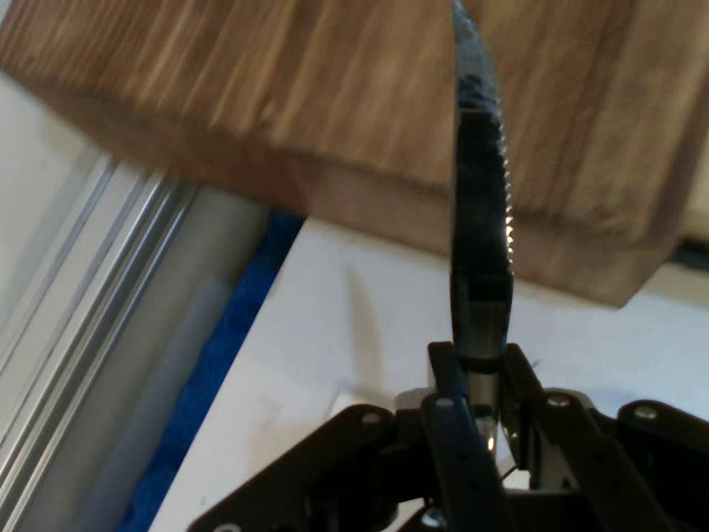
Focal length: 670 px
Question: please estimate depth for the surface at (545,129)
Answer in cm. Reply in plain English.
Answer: The distance between the lens and the surface at (545,129) is 32.1 cm.

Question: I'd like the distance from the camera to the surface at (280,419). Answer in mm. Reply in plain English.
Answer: The distance from the camera to the surface at (280,419) is 456 mm.

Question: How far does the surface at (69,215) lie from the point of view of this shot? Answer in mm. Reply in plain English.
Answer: The surface at (69,215) has a depth from the camera of 522 mm.

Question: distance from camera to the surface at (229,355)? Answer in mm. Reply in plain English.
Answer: The camera sees the surface at (229,355) at a depth of 662 mm.

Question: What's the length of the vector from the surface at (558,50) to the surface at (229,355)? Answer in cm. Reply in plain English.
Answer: As the crow flies, the surface at (558,50) to the surface at (229,355) is 44.5 cm.

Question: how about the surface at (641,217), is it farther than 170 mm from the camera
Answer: Yes.

